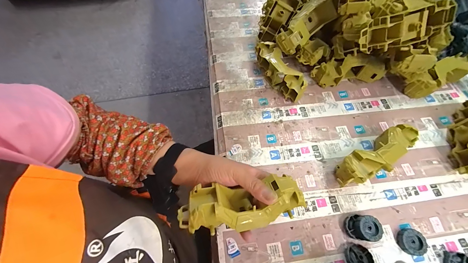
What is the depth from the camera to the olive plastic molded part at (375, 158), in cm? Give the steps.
Edge pixels: (338, 182), (418, 131)
Actual size parallel to the image plane ≈ 17.4 cm
Size in pixels = √((418 - 338)² + (182 - 131)²) = 95 px
Focal length ≈ 200 px
Depth = focal length · actual size / size in pixels = 200 · 17.4 / 95 = 36.6 cm
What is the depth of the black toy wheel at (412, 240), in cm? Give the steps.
Edge pixels: (396, 242), (426, 242)
Actual size parallel to the image plane ≈ 4.8 cm
Size in pixels = 426 - 396 = 30 px
Depth = focal length · actual size / size in pixels = 200 · 4.8 / 30 = 32.0 cm
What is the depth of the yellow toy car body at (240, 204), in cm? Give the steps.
Edge pixels: (176, 216), (304, 198)
Actual size parallel to the image plane ≈ 18.3 cm
Size in pixels = √((304 - 176)² + (216 - 198)²) = 129 px
Depth = focal length · actual size / size in pixels = 200 · 18.3 / 129 = 28.4 cm
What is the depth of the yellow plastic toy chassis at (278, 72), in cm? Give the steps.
Edge pixels: (256, 45), (302, 95)
Actual size parallel to the image plane ≈ 15.8 cm
Size in pixels = √((302 - 256)² + (95 - 45)²) = 68 px
Depth = focal length · actual size / size in pixels = 200 · 15.8 / 68 = 46.5 cm
